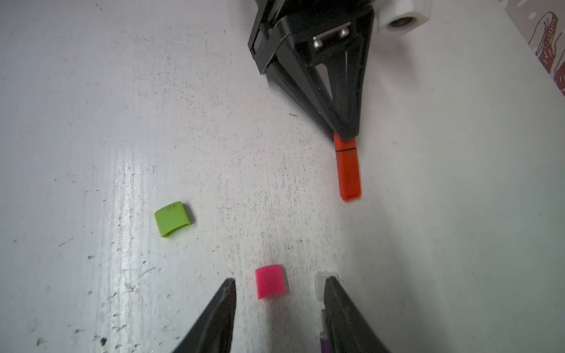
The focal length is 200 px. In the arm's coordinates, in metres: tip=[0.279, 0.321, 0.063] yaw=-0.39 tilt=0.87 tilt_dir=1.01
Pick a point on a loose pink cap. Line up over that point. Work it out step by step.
Loose pink cap: pixel (270, 281)
Spot straight below the gripper: (269, 280)
Error right in the picture ≈ 0.001 m
Error up in the picture ≈ -0.001 m
Picture right, in the arm's axes = (cos(yaw), sin(yaw)) = (cos(-0.39), sin(-0.39)) = (0.925, -0.380)
Picture up, in the arm's axes = (-sin(yaw), cos(yaw)) = (0.380, 0.925)
Move = error right × picture right + error up × picture up = 0.001 × (0.925, -0.380) + (-0.001) × (0.380, 0.925) = (0.001, -0.001) m
New position = tip + move = (0.279, 0.321) + (0.001, -0.001) = (0.280, 0.320) m
Length of the move = √(0.001² + (-0.001)²) = 0.001 m
Lined up before the move (within 0.02 m)? 0.001 < 0.02, so yes
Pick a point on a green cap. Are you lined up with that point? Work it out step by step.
Green cap: pixel (173, 218)
Spot straight below the gripper: (269, 280)
Error right in the picture ≈ -0.067 m
Error up in the picture ≈ 0.036 m
Picture right, in the arm's axes = (cos(yaw), sin(yaw)) = (cos(-0.39), sin(-0.39)) = (0.925, -0.380)
Picture up, in the arm's axes = (-sin(yaw), cos(yaw)) = (0.380, 0.925)
Move = error right × picture right + error up × picture up = -0.067 × (0.925, -0.380) + 0.036 × (0.380, 0.925) = (-0.048, 0.059) m
New position = tip + move = (0.279, 0.321) + (-0.048, 0.059) = (0.231, 0.380) m
Length of the move = √((-0.048)² + 0.059²) = 0.076 m
Lined up (within 0.02 m)? 0.076 ≥ 0.02, so no
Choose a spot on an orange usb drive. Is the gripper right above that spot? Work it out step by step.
Orange usb drive: pixel (348, 171)
Spot straight below the gripper: (269, 280)
Error right in the picture ≈ 0.064 m
Error up in the picture ≈ 0.077 m
Picture right, in the arm's axes = (cos(yaw), sin(yaw)) = (cos(-0.39), sin(-0.39)) = (0.925, -0.380)
Picture up, in the arm's axes = (-sin(yaw), cos(yaw)) = (0.380, 0.925)
Move = error right × picture right + error up × picture up = 0.064 × (0.925, -0.380) + 0.077 × (0.380, 0.925) = (0.088, 0.047) m
New position = tip + move = (0.279, 0.321) + (0.088, 0.047) = (0.367, 0.368) m
Length of the move = √(0.088² + 0.047²) = 0.100 m
Lined up (within 0.02 m)? 0.100 ≥ 0.02, so no
